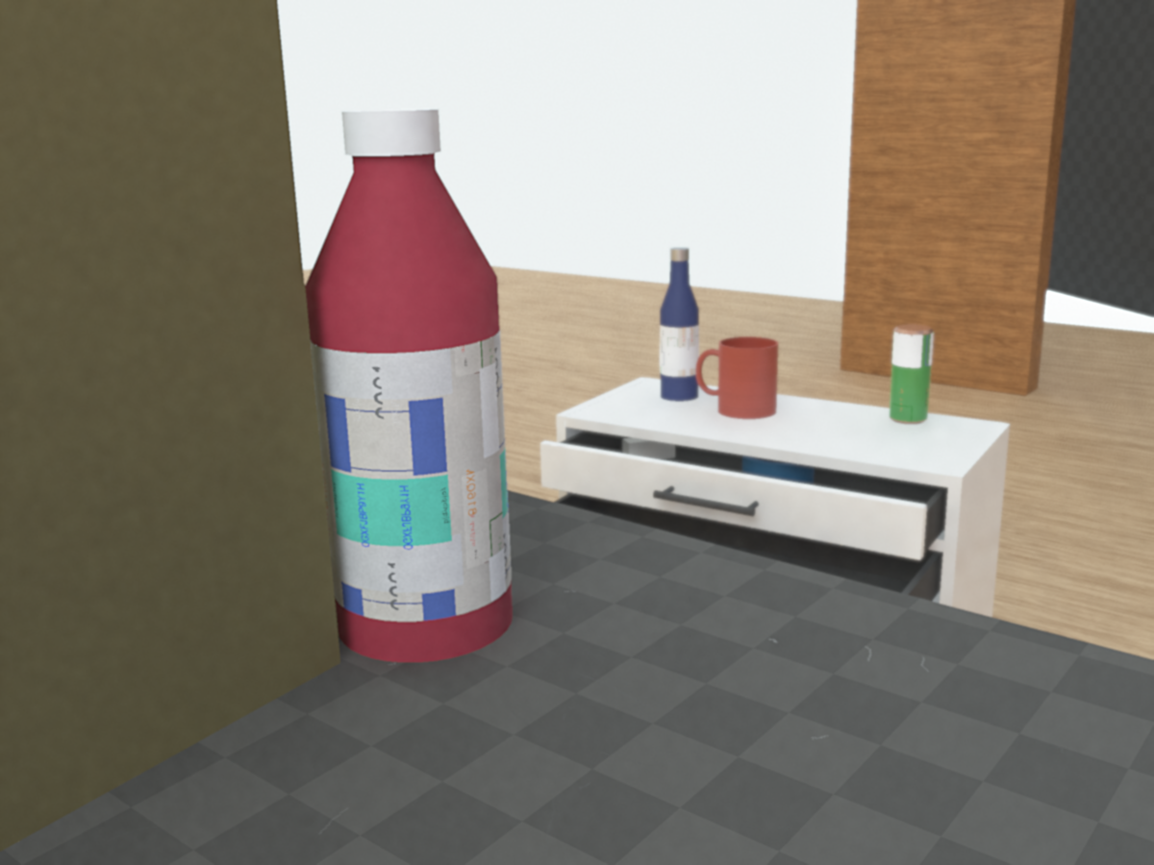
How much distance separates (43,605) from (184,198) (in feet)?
0.362

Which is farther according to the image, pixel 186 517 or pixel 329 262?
pixel 329 262

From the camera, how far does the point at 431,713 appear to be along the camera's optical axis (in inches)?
13.33

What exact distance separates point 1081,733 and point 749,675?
9.7 centimetres

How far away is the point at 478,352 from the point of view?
1.156 feet

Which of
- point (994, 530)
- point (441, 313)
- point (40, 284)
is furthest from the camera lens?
point (994, 530)

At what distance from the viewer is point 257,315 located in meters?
0.321

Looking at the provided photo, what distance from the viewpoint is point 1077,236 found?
4811 millimetres

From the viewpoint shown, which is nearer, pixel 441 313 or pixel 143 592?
pixel 143 592

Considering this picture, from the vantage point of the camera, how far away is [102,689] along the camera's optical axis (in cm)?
29.8

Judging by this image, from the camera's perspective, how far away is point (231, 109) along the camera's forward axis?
11.96 inches

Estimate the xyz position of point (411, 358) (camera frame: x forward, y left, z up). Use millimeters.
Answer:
(340, 50, 23)

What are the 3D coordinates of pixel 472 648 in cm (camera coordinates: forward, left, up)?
(37.5, 3.5, -7.2)

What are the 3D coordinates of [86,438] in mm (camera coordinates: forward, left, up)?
(283, 124, -2)

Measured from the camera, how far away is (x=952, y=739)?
1.045 ft

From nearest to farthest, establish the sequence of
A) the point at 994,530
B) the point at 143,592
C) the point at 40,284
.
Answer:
the point at 40,284 → the point at 143,592 → the point at 994,530

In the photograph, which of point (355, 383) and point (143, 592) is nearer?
point (143, 592)

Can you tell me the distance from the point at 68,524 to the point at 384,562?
10.4 centimetres

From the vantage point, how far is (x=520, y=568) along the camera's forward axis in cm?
44.1

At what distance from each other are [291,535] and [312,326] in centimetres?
6.6

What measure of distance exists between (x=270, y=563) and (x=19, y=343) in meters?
0.103

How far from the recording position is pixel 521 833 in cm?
28.2

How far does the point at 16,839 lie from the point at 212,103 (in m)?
0.197
